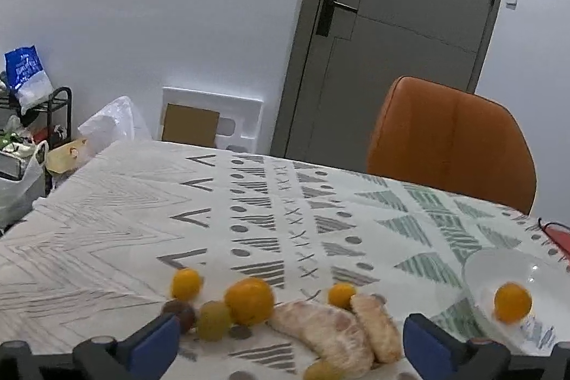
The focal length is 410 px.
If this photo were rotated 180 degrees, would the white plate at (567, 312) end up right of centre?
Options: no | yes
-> no
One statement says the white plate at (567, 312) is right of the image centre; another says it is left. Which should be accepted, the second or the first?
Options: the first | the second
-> the first
